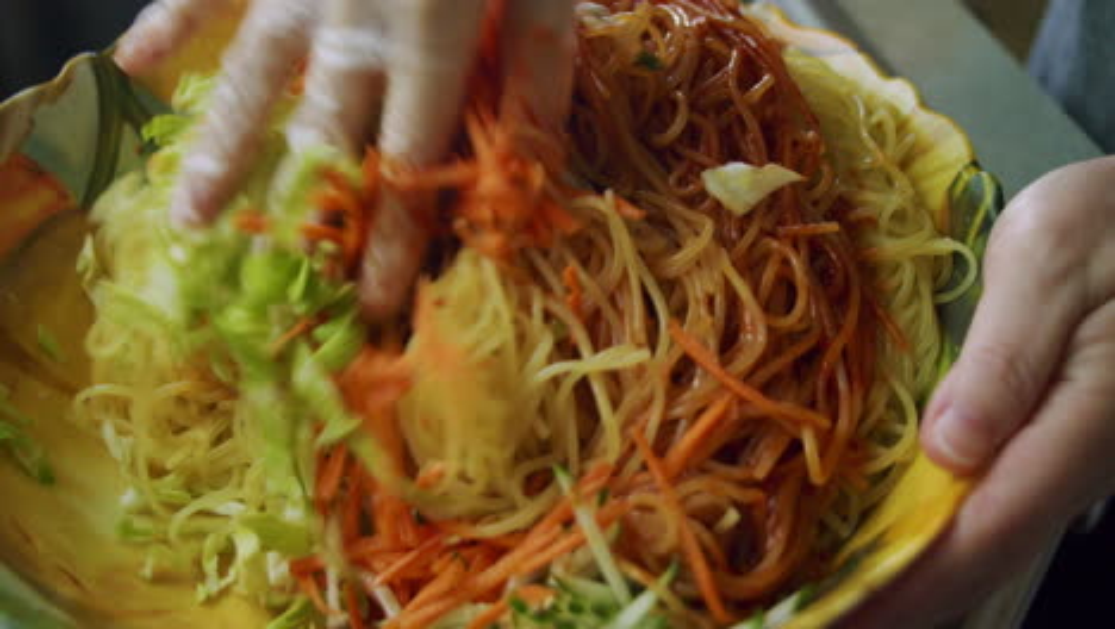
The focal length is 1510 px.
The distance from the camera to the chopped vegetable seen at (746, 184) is 469 mm.
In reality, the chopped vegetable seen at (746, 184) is 15 mm wide.
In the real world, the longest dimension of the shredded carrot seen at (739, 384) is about 54 mm.
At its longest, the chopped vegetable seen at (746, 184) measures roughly 31 mm.
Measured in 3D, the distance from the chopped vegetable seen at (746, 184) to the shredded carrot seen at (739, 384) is 67 mm.
